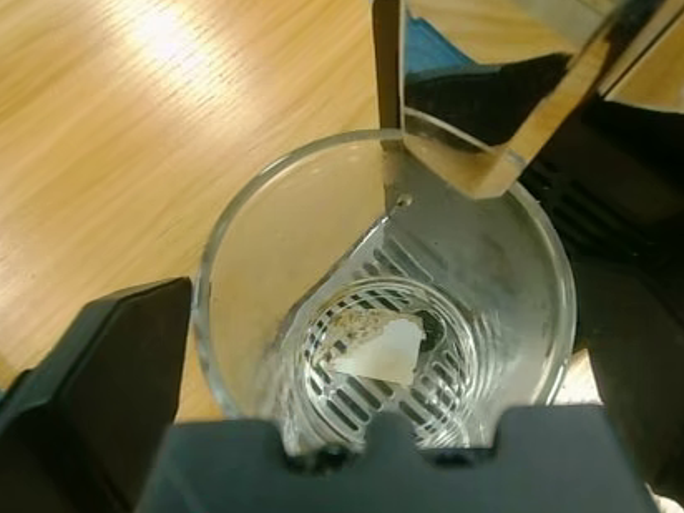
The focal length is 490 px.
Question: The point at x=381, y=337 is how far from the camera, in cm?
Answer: 16.9 cm

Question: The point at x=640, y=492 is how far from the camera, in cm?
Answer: 4.4 cm

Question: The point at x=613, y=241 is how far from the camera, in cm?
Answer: 9.7 cm

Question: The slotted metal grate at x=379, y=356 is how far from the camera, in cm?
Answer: 16.7 cm

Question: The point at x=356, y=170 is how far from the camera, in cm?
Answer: 11.4 cm

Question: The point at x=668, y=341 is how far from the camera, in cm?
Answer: 7.7 cm

